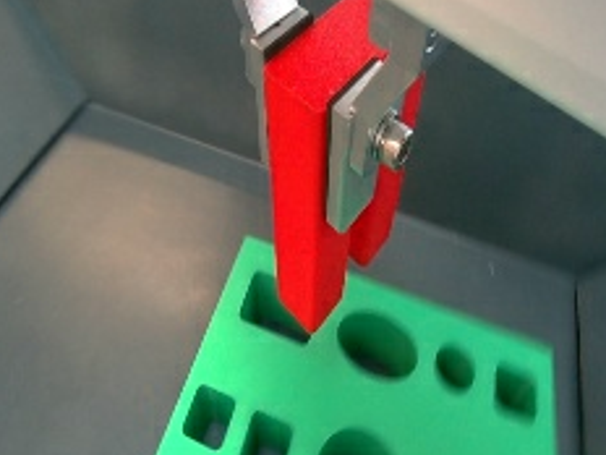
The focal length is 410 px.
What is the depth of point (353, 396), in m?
0.262
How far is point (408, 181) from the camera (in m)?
0.381
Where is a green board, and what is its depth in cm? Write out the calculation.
Pixel: (442, 422)
Edge pixels: (173, 417), (552, 417)
Span in the image = 552 − 173 = 379 px
Actual span ≈ 24.0 cm
Distance = focal length × actual span ÷ span in the image = 410 × 24.0 ÷ 379 = 26.0 cm
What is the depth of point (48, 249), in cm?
37.6
